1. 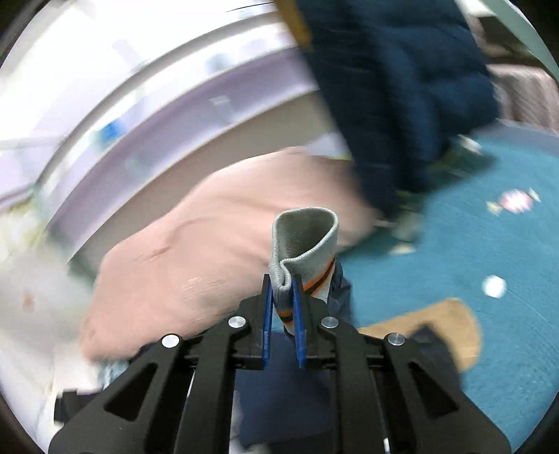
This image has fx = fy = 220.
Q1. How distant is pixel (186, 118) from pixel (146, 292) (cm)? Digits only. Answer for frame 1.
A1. 71

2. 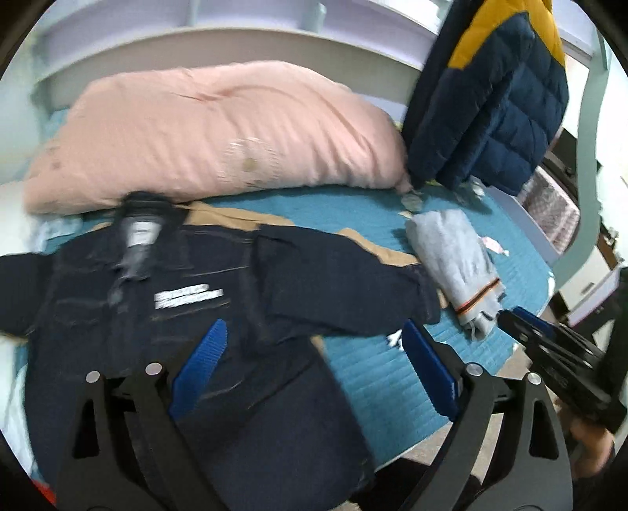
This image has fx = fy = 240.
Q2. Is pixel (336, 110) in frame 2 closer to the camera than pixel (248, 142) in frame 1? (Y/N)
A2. Y.

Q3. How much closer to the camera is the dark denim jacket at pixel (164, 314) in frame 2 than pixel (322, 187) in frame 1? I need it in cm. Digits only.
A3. 13

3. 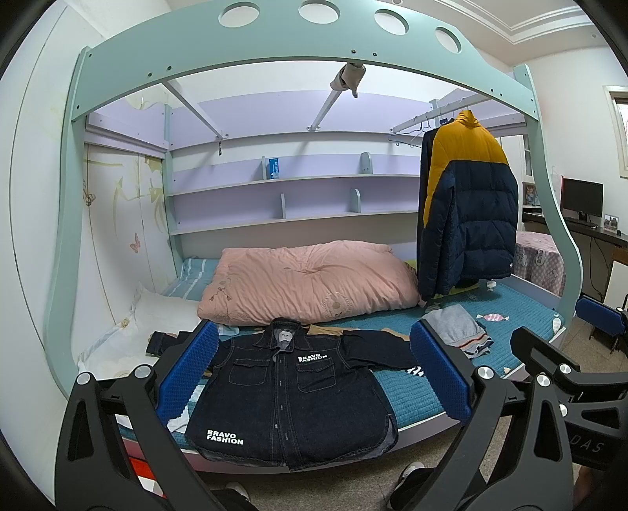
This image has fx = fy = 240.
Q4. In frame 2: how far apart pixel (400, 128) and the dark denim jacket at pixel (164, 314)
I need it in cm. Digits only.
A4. 67

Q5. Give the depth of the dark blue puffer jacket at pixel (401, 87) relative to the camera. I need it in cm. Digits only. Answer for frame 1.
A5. 20

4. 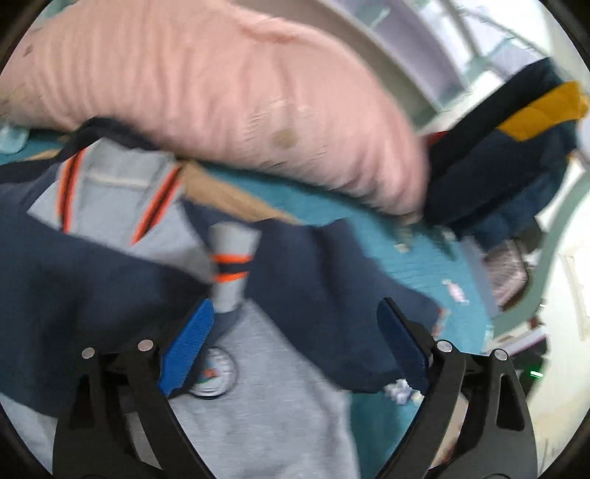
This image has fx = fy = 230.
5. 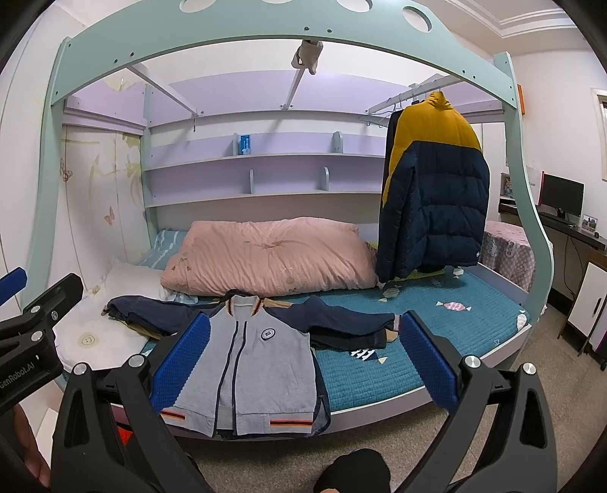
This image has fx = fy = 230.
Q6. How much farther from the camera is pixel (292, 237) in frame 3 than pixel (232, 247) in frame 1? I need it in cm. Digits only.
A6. 111

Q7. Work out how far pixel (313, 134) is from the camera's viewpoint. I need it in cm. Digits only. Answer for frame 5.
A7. 138

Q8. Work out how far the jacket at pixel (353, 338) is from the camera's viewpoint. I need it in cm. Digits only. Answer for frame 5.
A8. 70

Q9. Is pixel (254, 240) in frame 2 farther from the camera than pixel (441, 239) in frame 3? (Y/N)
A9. N.

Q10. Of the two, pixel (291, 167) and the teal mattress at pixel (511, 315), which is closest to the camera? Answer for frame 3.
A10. teal mattress at pixel (511, 315)

